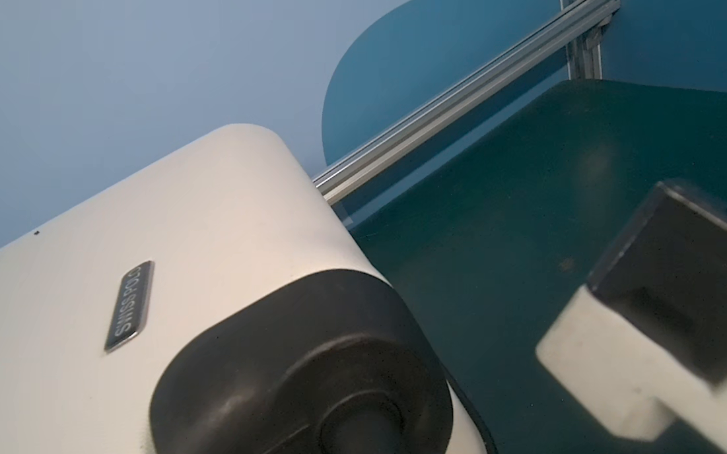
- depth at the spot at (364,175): 20 inches
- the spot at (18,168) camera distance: 17 inches
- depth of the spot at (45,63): 16 inches
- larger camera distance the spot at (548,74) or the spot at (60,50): the spot at (548,74)
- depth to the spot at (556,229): 16 inches
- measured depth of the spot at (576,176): 18 inches
